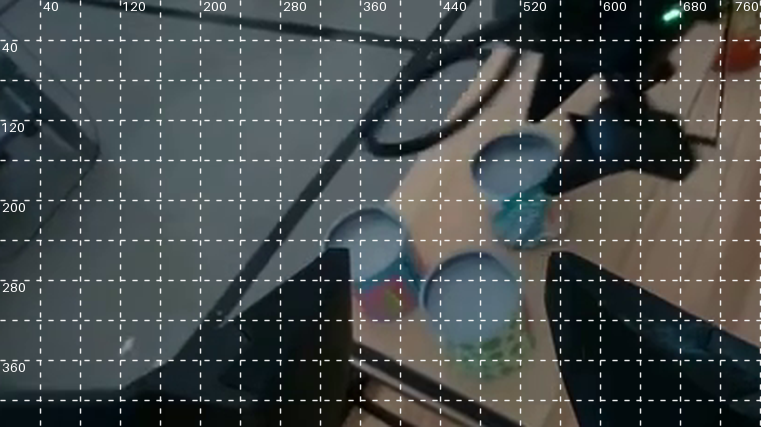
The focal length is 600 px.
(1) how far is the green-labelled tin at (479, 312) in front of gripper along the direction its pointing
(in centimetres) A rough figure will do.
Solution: 22
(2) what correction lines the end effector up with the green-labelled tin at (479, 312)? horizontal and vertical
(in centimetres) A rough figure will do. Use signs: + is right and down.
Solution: (+3, +15)
